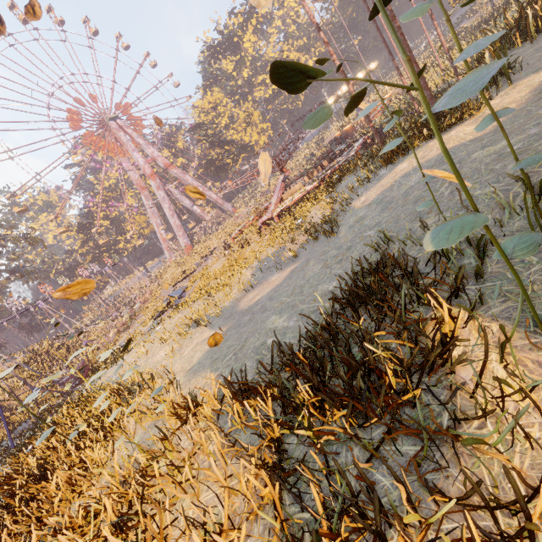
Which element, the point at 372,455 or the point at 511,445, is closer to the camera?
the point at 511,445

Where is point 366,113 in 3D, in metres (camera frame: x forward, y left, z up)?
(3.06, -1.07, 1.78)

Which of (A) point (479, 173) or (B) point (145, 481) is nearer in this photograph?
(B) point (145, 481)

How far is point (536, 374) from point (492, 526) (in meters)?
0.93

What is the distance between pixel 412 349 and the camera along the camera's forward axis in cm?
249

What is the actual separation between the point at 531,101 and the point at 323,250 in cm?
508

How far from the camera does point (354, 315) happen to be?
325 cm

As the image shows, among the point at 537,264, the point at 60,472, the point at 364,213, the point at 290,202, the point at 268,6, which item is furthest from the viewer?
the point at 290,202

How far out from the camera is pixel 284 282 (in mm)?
7043

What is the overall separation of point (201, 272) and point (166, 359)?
12926 millimetres

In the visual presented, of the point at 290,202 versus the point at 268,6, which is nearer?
the point at 268,6

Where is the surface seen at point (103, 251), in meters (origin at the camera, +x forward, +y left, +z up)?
(54.03, 33.35, 3.80)

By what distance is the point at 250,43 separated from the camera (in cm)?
5334

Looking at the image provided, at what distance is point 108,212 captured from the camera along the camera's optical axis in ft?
178

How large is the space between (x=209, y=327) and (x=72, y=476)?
4134 millimetres

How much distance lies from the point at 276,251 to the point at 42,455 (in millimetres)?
8866

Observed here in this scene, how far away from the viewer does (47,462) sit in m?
5.64

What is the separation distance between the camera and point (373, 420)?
1960 mm

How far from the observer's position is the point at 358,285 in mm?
3473

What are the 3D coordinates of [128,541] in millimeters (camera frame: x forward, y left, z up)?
(2533, 1334, -2529)

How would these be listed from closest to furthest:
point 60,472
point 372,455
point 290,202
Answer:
1. point 372,455
2. point 60,472
3. point 290,202

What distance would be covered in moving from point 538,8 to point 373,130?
23.2 feet

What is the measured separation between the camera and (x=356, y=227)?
21.5ft
